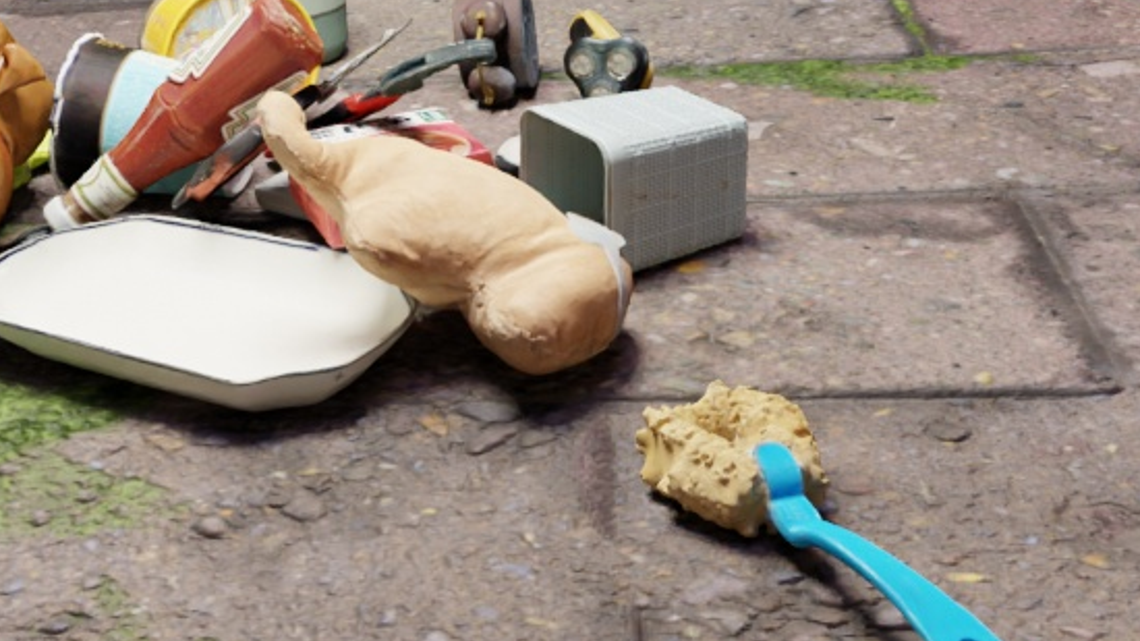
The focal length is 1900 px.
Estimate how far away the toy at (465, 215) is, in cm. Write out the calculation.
Opposite edges: (254, 115), (622, 326)
Real size across the view ≈ 23.0 cm
Size in pixels = √((622 - 254)² + (326 - 115)²) = 424 px
Distance from the camera = focal length × real size / size in pixels = 1900 × 23.0 / 424 = 103.1 cm
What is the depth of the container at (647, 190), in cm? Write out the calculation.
Opposite edges: (519, 176), (746, 176)
Real size across the view ≈ 13.5 cm
Size in pixels = 746 - 519 = 227 px
Distance from the camera = focal length × real size / size in pixels = 1900 × 13.5 / 227 = 113.0 cm
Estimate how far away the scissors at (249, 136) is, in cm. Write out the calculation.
Opposite edges: (174, 199), (404, 24)
Real size across the view ≈ 18.6 cm
Size in pixels = √((404 - 174)² + (199 - 24)²) = 289 px
Distance from the camera = focal length × real size / size in pixels = 1900 × 18.6 / 289 = 122.3 cm
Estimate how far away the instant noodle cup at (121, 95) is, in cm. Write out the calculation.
Opposite edges: (147, 50), (147, 193)
Real size across the view ≈ 9.6 cm
Size in pixels = 193 - 50 = 143 px
Distance from the camera = focal length × real size / size in pixels = 1900 × 9.6 / 143 = 127.6 cm
